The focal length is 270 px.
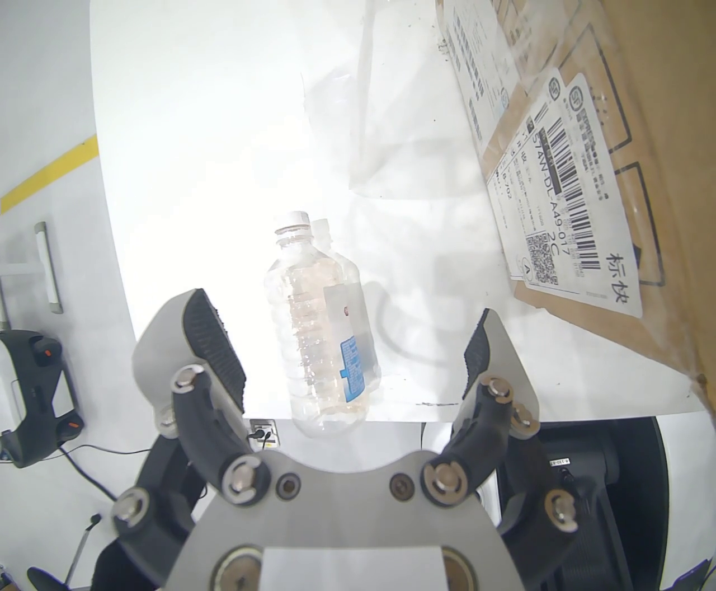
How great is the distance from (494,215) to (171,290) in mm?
353

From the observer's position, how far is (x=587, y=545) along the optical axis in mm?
445

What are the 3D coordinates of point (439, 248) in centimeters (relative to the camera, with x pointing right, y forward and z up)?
(8.0, 23.1, 4.4)

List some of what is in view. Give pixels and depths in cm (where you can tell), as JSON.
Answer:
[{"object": "bottle", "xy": [320, 330], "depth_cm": 18.3}, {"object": "black handheld controller", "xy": [33, 385]}, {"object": "desk", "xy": [212, 140], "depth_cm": 27.9}]

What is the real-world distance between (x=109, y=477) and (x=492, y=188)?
2.089 m

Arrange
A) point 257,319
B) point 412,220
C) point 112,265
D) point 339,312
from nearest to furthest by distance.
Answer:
1. point 339,312
2. point 412,220
3. point 257,319
4. point 112,265

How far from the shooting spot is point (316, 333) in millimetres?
182

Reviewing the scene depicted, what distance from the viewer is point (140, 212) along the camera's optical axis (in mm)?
315

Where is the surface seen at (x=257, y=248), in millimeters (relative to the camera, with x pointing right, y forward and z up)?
(-95, 279, 53)

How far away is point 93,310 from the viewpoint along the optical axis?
1.271 meters

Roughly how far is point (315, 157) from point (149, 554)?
0.910 ft

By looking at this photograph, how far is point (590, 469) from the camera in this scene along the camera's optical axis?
0.496m

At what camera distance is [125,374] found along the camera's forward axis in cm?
124.8

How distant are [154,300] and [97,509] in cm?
201.5

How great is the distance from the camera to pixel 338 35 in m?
0.238

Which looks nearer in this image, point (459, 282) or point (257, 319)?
point (459, 282)

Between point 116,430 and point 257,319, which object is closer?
point 257,319

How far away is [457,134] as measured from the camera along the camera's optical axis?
218 millimetres
